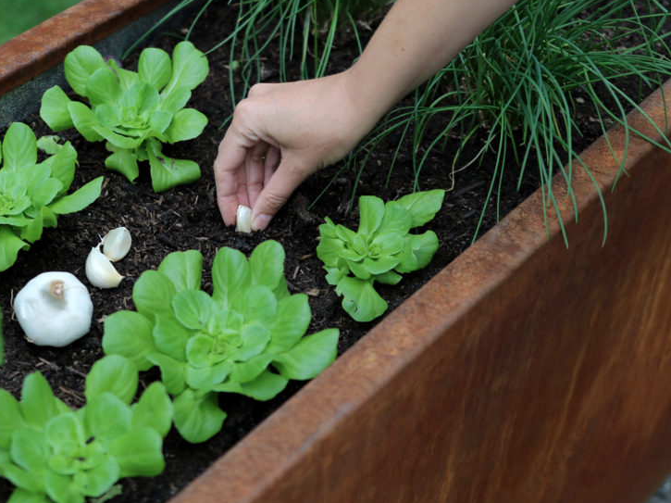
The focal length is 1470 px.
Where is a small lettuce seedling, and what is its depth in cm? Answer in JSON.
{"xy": [220, 332], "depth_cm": 103.7}
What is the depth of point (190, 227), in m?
1.226
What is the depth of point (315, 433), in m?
0.915
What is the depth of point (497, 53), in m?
1.214
